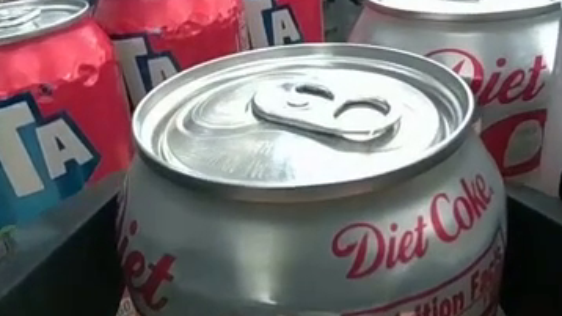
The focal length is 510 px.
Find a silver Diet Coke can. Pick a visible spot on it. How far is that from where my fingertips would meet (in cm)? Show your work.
Where the fingertips would meet: at (316, 196), depth ≈ 10.9 cm
Silver Diet Coke can: at (308, 224), depth ≈ 6.8 cm
Ahead = object depth - fingertip depth = 6.8 - 10.9 = -4.1 cm
Right of the fingertips ≈ -0.5 cm
Down from the fingertips ≈ -0.3 cm
Straight-line distance = √(ahead² + right² + down²) = √((-4.1)² + (-0.5)² + (-0.3)²) = 4.1 cm
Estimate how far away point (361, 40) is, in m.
0.138
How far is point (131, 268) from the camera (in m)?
0.080
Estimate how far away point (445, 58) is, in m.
0.121
